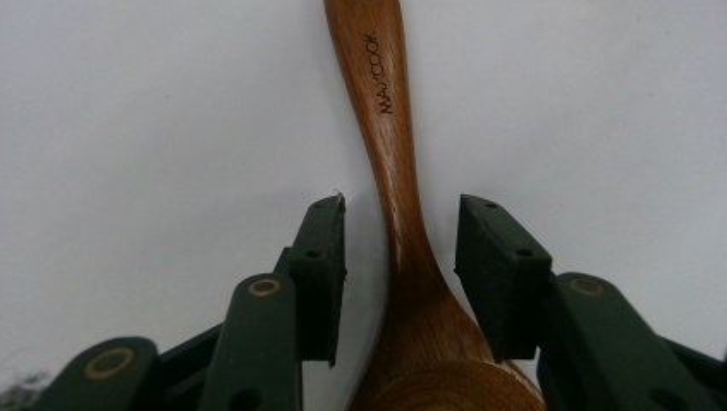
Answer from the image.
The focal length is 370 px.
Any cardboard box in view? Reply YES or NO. NO
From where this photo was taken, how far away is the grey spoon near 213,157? I can't see the grey spoon here.
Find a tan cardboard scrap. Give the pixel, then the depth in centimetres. I can't tell, because I don't see any tan cardboard scrap.
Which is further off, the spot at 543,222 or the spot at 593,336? The spot at 543,222 is further.
